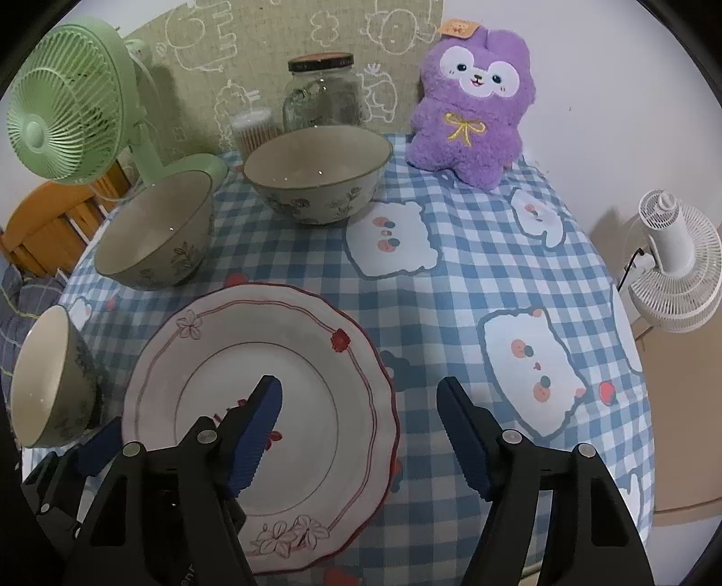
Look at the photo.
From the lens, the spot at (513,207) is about 25.9 cm away.
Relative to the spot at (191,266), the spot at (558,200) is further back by 8.4 cm.
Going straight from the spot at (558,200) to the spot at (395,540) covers 40.2 cm.
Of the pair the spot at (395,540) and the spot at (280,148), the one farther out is the spot at (280,148).
